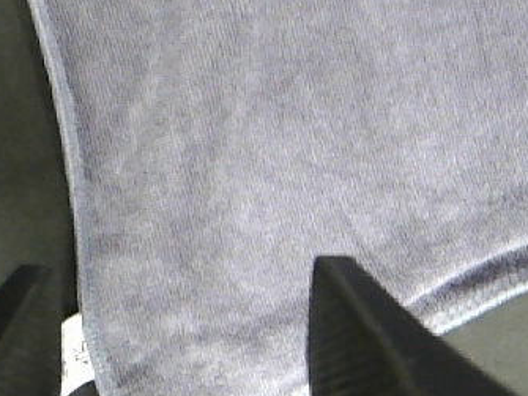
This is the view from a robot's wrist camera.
The arm's lateral step to align the jaws with the tag at x=74, y=344 is 3.3 centimetres left.
Depth-wise, along the approach, the tag at x=74, y=344 lies in front of the fingers by 11.9 centimetres.
To point straight at the tag at x=74, y=344, the robot's hand shifts in its camera picture down.
